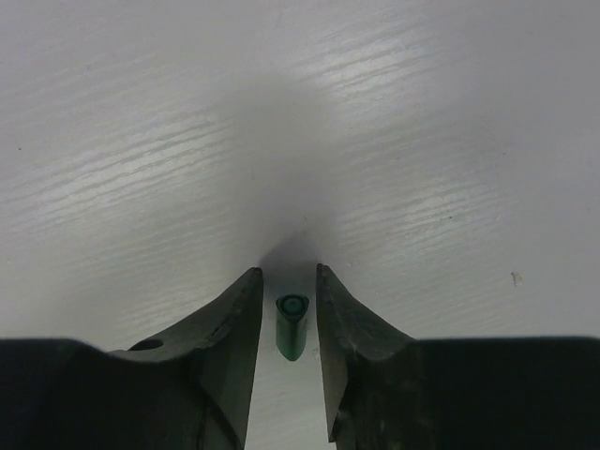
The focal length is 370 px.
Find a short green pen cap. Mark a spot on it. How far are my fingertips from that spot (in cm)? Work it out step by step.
Where the fingertips would meet: at (288, 275), depth ≈ 14.9 cm
Short green pen cap: at (292, 325), depth ≈ 14.5 cm
Forward = object depth - fingertip depth = 14.5 - 14.9 = -0.4 cm
Right of the fingertips ≈ 0.1 cm
Down from the fingertips ≈ 1.9 cm
Distance = √(forward² + right² + down²) = √((-0.4)² + 0.1² + 1.9²) = 1.9 cm
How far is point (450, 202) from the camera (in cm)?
15.0
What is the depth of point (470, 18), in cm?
13.1
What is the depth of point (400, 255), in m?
0.15
